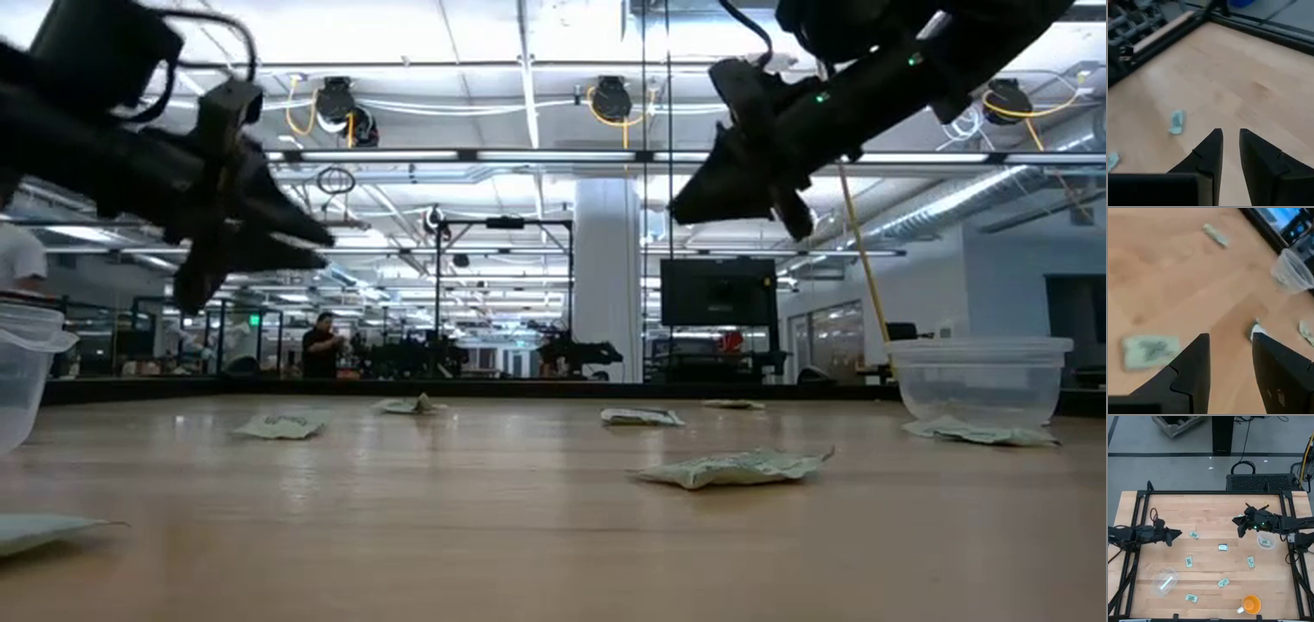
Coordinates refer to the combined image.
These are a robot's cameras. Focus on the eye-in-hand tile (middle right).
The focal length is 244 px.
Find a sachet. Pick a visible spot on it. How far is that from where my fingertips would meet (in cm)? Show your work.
Where the fingertips would meet: pixel (1229, 340), depth ~ 11.0 cm
Sachet: pixel (1149, 350), depth ~ 22.7 cm
Forward = object depth - fingertip depth = 22.7 - 11.0 = 11.7 cm
Right of the fingertips ~ -6.4 cm
Down from the fingertips ~ 3.0 cm
Straight-line distance = sqrt(forward**2 + right**2 + down**2) = sqrt(11.7**2 + (-6.4)**2 + 3.0**2) = 13.7 cm
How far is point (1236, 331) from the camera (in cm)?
33.7
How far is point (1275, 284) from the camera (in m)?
0.53
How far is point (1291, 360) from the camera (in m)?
0.08
